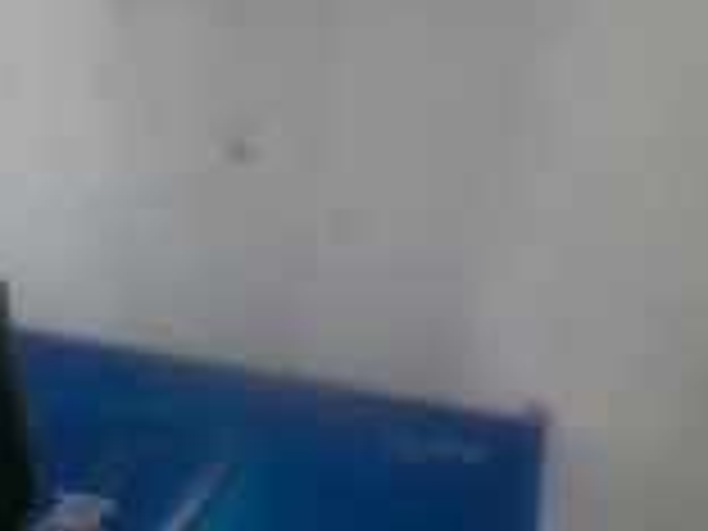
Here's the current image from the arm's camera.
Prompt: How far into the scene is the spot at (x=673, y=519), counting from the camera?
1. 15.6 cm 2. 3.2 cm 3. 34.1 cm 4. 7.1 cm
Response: 3.

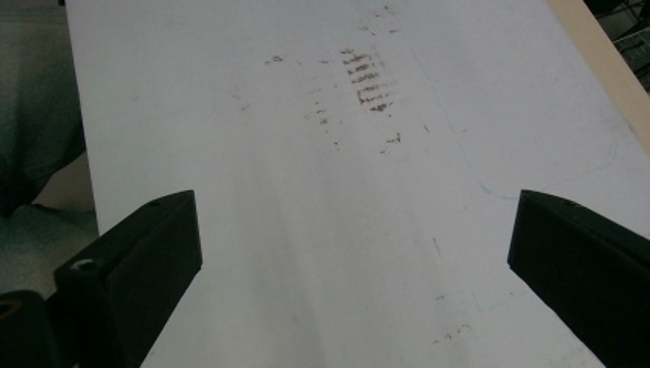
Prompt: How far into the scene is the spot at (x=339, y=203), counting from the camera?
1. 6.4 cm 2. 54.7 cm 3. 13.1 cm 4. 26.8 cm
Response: 4.

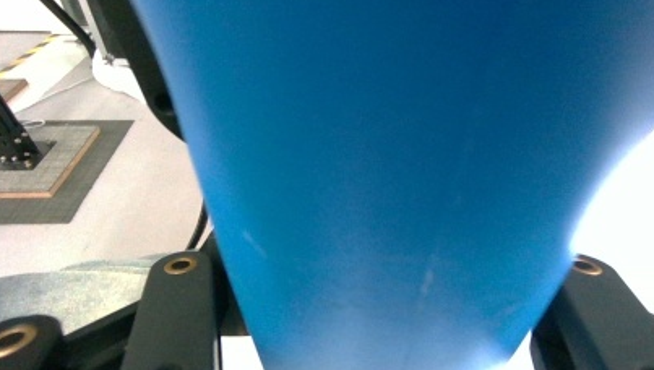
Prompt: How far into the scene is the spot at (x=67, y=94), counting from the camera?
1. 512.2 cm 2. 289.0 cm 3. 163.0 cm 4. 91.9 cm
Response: 3.

